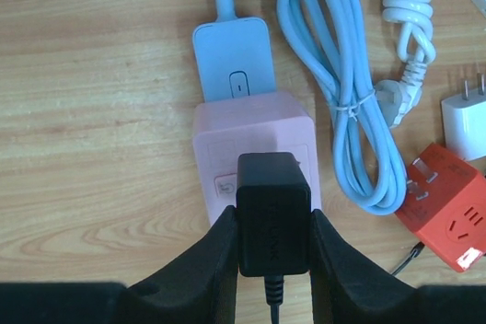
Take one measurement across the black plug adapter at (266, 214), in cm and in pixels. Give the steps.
Real size ≈ 2.4 cm
Opposite edges: (237, 214), (310, 214)
Apparent size = 310 − 237 = 73 px
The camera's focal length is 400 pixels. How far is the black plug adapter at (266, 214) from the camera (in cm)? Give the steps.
Depth = focal length × real size ÷ apparent size = 400 × 2.4 ÷ 73 = 13.2 cm
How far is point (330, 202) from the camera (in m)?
0.312
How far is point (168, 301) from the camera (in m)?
0.065
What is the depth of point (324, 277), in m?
0.090
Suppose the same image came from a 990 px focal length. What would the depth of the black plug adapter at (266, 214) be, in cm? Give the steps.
Depth = focal length × real size ÷ apparent size = 990 × 2.4 ÷ 73 = 32.5 cm
